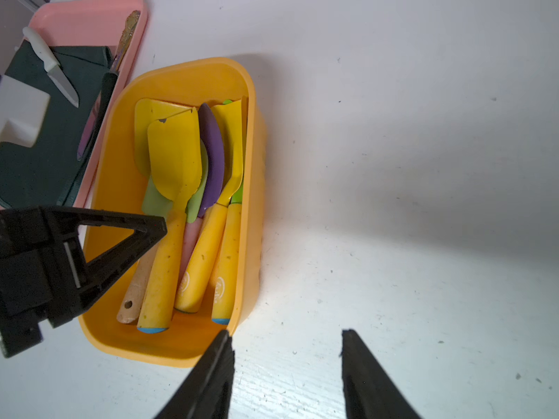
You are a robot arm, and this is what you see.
straight-line distance the wooden handle at pixel (135, 290) to the yellow shovel at pixel (174, 156) (mm)	127
the yellow shovel at pixel (174, 156) z distance from camera (mm)	241
depth reading for the wooden handle at pixel (135, 290) (mm)	225
point (184, 89) depth from viewpoint (mm)	247
farther from lens, point (437, 258) or point (273, 160)	point (273, 160)
point (409, 144) depth (from camera) (mm)	217
proximity winner point (111, 185) vs point (515, 152)	point (515, 152)
